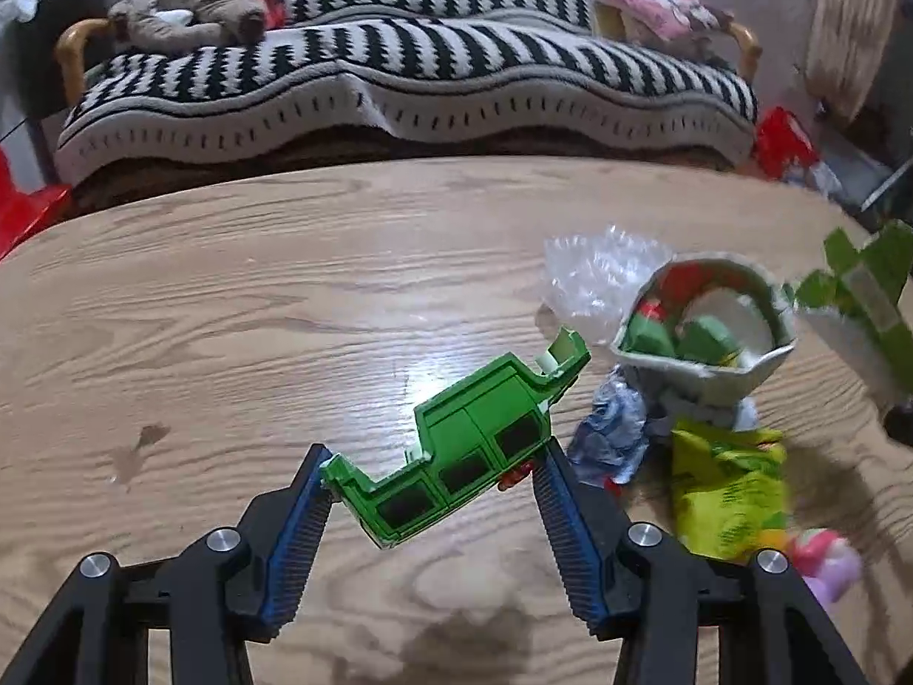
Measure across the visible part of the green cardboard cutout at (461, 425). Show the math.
Actual size: about 2.5 cm
Edge pixels: (441, 391), (497, 483)
Size in the image = sqrt((497 - 441)^2 + (483 - 391)^2) = 108 px
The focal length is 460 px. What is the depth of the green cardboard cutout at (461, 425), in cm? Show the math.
Distance = focal length * actual size / size in the image = 460 * 2.5 / 108 = 10.6 cm
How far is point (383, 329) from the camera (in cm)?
26.7
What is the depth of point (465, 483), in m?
0.097
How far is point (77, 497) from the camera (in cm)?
17.7
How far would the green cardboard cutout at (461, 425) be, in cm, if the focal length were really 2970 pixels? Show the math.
Distance = focal length * actual size / size in the image = 2970 * 2.5 / 108 = 68.8 cm
